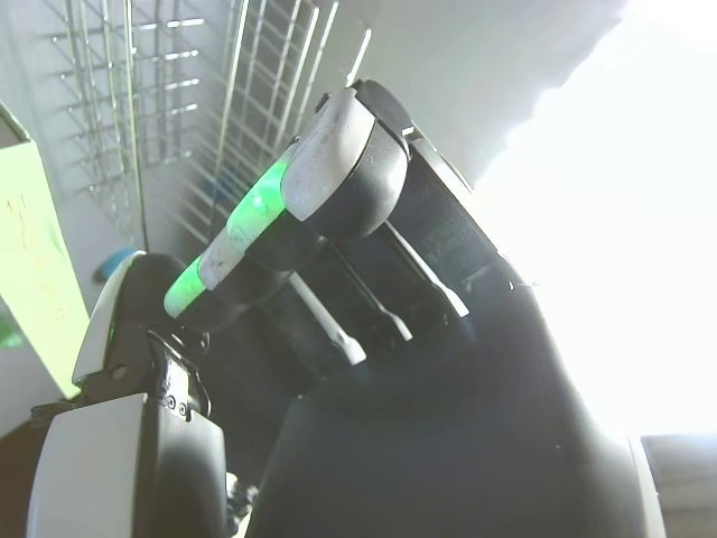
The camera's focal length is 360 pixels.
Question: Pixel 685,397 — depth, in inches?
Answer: 22.6 in

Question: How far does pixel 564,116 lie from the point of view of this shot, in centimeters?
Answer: 35.4 cm

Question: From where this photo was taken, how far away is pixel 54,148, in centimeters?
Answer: 28.3 cm

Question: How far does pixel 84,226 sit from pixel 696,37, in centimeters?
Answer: 58.0 cm

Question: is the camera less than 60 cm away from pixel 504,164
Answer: yes

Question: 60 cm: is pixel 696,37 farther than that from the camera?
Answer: no

